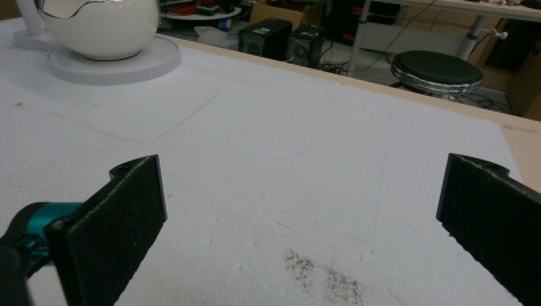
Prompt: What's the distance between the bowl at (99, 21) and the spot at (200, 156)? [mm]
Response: 208 millimeters

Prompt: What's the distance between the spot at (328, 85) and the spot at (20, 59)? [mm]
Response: 422 millimeters

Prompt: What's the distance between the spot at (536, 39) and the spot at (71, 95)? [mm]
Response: 2545 millimeters

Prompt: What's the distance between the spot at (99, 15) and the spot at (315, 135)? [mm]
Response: 271 millimeters

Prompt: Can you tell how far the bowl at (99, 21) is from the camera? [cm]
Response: 32.0 centimeters

